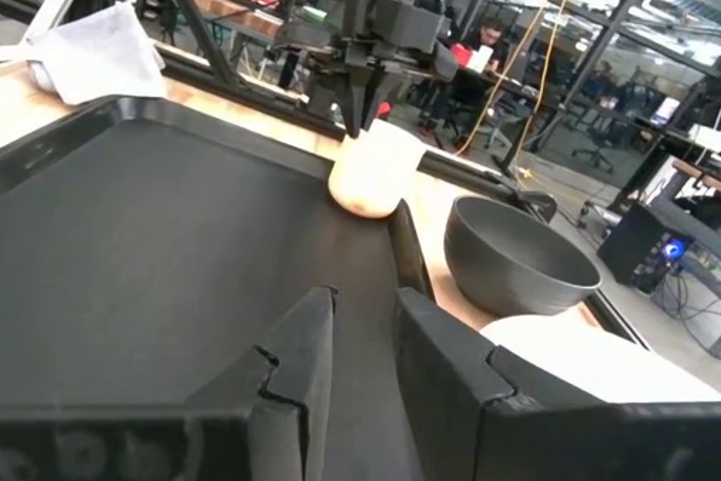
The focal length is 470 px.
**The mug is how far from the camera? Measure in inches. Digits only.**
19.4

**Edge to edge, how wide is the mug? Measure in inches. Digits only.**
3.6

